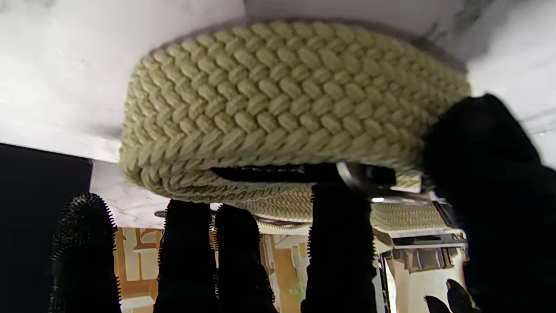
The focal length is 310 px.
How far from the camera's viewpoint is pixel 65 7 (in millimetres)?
66

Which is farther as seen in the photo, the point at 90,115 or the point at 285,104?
the point at 90,115

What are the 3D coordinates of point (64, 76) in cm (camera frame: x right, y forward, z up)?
(-6.7, 9.0, 2.5)

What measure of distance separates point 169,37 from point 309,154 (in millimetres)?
45

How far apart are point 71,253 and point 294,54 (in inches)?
3.79

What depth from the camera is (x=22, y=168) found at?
134mm

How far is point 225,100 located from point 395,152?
1.63 inches

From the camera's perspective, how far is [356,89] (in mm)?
71

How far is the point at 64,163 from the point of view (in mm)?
149

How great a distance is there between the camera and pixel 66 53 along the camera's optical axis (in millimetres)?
81

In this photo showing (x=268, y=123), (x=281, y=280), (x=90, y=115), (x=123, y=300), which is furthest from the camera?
(x=281, y=280)

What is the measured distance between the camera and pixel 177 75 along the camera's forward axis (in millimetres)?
72

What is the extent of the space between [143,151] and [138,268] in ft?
2.01

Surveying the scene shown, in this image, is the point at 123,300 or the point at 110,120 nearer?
the point at 110,120

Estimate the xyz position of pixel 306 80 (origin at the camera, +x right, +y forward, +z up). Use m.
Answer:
(0.006, 0.069, 0.017)

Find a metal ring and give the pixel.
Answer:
(369, 181)

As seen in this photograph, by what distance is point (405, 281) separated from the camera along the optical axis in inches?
98.90

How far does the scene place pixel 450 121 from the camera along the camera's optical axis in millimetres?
77
